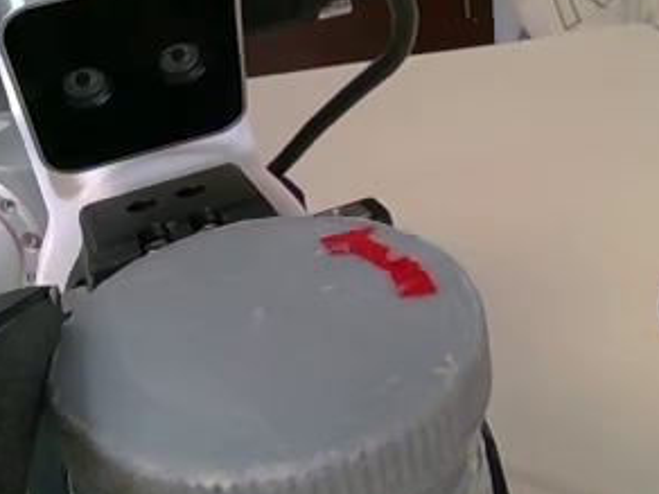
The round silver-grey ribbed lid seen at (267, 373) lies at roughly 8.8 cm from the camera.
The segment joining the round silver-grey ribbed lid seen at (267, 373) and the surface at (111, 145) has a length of 9.4 cm.
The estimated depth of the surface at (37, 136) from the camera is 16.1 cm.
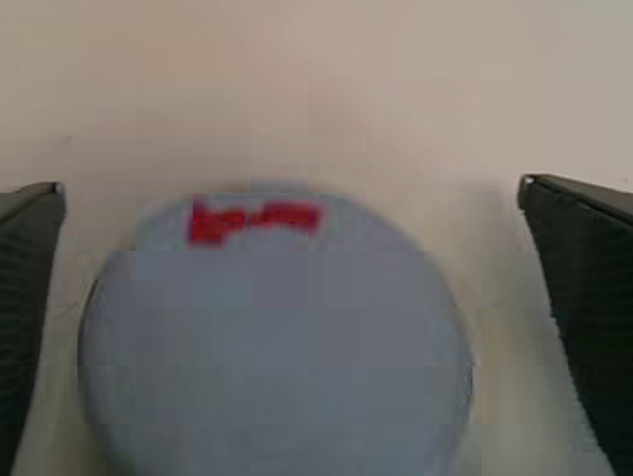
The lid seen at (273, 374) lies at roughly 7.6 cm from the camera.
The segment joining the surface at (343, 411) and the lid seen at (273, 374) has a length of 0.8 cm.
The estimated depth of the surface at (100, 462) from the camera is 8.7 cm.
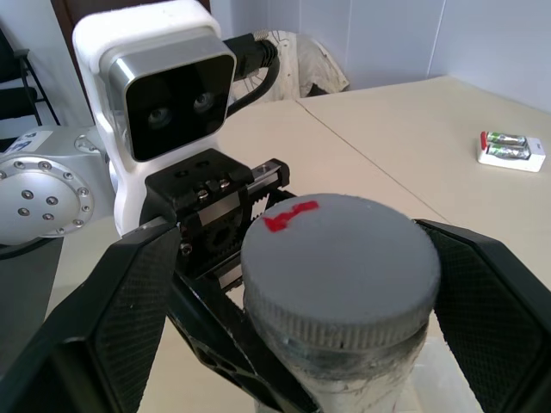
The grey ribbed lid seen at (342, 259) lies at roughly 7.8 cm from the camera.
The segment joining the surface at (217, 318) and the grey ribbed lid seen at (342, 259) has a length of 4.7 cm.
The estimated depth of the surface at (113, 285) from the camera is 6.3 cm.
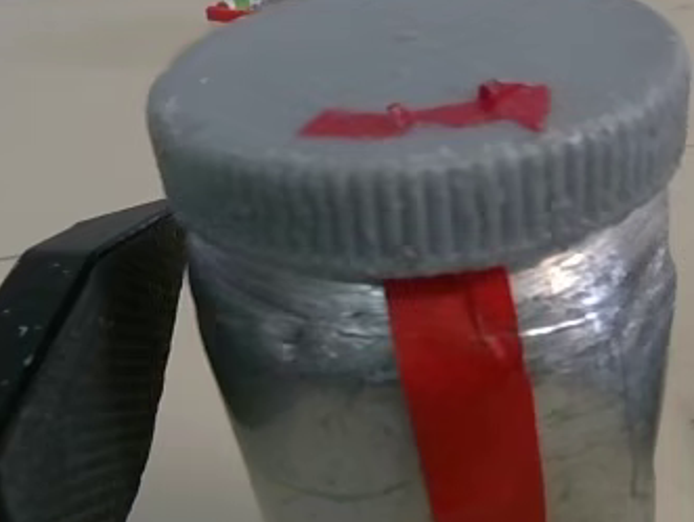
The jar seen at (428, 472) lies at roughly 7.2 cm from the camera.
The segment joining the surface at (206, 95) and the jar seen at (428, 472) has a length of 3.7 cm.
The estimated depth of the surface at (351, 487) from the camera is 7.6 cm.
